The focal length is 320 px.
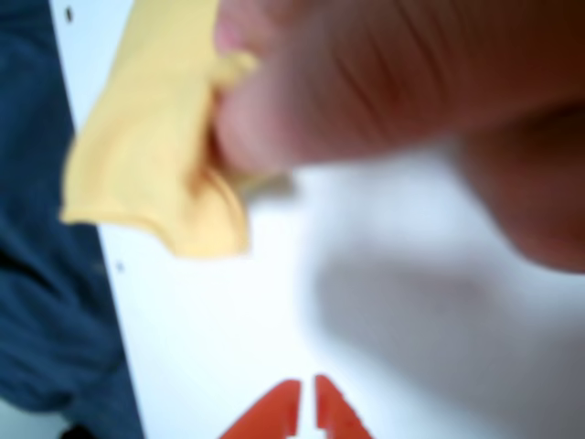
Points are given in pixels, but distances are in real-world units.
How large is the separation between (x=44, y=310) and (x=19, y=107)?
0.24 meters

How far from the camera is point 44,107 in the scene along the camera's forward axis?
11.07 inches

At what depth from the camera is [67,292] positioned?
379 mm

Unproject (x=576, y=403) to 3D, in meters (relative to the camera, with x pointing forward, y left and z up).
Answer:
(0.089, -0.083, -0.052)

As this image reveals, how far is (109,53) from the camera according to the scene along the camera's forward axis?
0.16 metres

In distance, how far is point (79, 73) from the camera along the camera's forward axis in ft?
0.60

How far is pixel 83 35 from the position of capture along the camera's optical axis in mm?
169

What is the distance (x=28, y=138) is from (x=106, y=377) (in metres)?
0.37

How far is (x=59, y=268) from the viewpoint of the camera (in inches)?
14.26

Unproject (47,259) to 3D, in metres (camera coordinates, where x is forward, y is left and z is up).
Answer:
(0.355, 0.272, -0.040)

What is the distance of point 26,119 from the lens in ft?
0.93

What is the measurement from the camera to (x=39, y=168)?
305 mm

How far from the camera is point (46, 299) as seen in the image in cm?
38.2

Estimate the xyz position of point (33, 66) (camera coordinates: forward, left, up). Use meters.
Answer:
(0.267, 0.220, 0.135)
